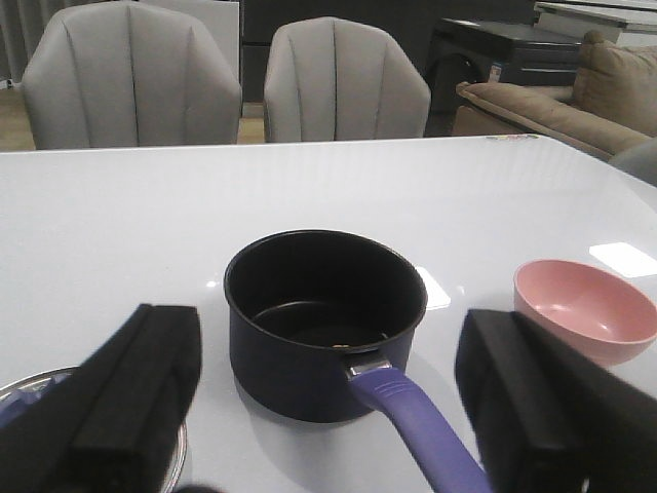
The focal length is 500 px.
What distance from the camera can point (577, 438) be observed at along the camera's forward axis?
0.076m

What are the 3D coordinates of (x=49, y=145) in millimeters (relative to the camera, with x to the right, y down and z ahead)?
(-622, -174, 1129)

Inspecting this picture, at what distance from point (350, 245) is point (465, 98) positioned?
1.552 meters

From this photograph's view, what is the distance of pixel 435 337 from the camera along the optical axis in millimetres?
502

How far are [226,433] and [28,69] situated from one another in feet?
3.337

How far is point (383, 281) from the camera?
475 millimetres

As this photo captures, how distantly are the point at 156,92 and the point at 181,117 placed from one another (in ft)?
0.265

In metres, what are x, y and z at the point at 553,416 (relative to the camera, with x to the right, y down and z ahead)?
(0.035, 0.030, 0.080)

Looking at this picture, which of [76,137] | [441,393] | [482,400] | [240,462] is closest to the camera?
[482,400]

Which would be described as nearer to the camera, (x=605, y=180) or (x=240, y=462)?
(x=240, y=462)

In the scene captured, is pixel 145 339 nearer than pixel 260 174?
Yes

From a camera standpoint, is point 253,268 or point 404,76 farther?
point 404,76

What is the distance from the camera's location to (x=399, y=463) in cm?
37.5

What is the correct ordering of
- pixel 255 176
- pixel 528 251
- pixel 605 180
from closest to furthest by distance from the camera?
pixel 528 251, pixel 255 176, pixel 605 180

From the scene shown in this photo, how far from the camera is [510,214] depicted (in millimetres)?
775

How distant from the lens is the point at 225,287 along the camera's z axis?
1.326ft

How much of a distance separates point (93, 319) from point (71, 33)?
91.4 centimetres

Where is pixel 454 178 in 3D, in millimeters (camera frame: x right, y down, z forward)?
(217, -79, 876)

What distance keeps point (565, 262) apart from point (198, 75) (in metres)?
0.981

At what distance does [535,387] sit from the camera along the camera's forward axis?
8.5 cm

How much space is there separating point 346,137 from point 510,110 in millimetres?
640

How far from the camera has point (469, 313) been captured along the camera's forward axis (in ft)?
0.348

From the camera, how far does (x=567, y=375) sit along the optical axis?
0.269 feet
